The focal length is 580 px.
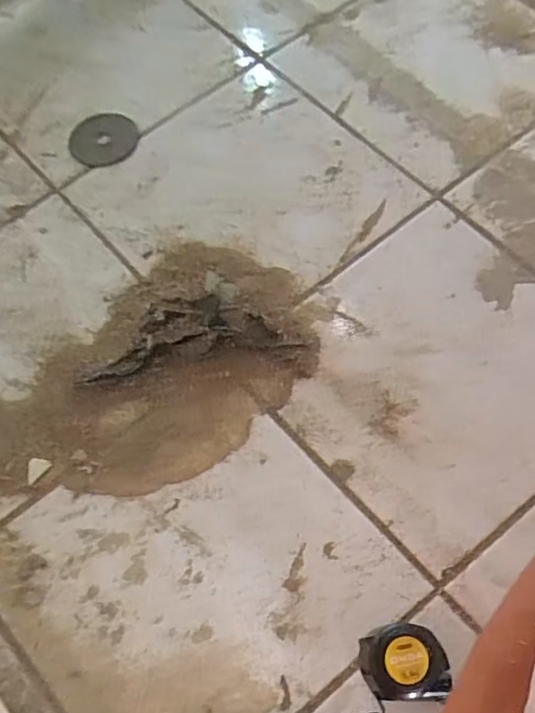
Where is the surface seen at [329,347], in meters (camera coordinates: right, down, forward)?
(0.062, -0.002, 0.588)

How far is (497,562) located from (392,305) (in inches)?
10.80

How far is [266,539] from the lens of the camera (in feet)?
1.592

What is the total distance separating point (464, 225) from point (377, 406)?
0.235m

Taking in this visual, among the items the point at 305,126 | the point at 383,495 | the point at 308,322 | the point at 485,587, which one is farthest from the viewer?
the point at 305,126

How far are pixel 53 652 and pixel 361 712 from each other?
25.9 centimetres

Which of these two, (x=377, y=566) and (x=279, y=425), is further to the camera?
(x=279, y=425)

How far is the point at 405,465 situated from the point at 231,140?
45.0 centimetres

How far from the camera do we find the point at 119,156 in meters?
0.754

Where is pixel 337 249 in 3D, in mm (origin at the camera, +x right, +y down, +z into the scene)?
(74, -101, 651)

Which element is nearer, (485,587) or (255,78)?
(485,587)

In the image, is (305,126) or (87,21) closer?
(305,126)

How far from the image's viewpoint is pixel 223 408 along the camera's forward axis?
564mm

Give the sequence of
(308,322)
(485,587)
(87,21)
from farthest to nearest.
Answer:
(87,21) > (308,322) > (485,587)

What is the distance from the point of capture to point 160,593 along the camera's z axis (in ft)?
1.537

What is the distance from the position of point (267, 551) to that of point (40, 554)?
0.202 meters

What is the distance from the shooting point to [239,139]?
76.4cm

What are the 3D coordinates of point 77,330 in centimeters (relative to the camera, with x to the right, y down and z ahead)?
(-19.2, -1.7, 63.0)

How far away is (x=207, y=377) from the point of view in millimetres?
583

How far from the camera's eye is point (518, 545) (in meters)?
0.460

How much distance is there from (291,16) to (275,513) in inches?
26.18

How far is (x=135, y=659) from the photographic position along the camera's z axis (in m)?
0.439

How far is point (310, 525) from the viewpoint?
1.608ft
